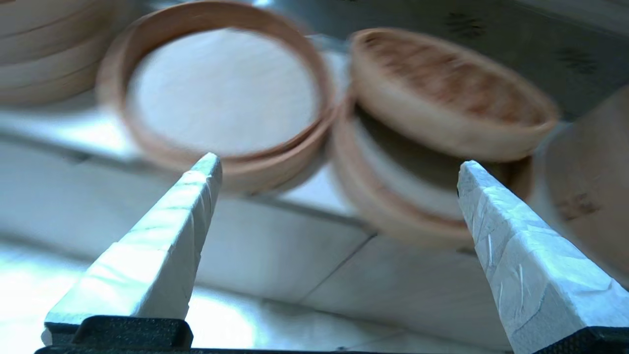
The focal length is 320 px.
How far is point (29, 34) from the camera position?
32.4 centimetres

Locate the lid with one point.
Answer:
(447, 83)

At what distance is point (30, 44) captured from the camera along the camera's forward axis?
13.04 inches
